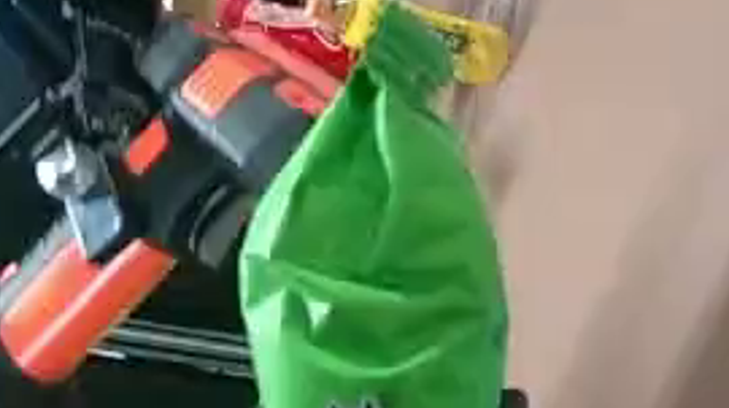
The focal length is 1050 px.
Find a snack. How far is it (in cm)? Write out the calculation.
Location: (368, 309)
Endpoints: (255, 358), (503, 358)
Span in the image = 503 - 255 = 248 px
Physical span ≈ 2.9 cm
Distance = focal length * physical span / span in the image = 1050 * 2.9 / 248 = 12.3 cm
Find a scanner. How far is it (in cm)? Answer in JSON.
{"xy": [144, 201], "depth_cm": 37.5}
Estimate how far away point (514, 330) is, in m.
0.966
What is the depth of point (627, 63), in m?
0.914
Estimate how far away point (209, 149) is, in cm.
34.9
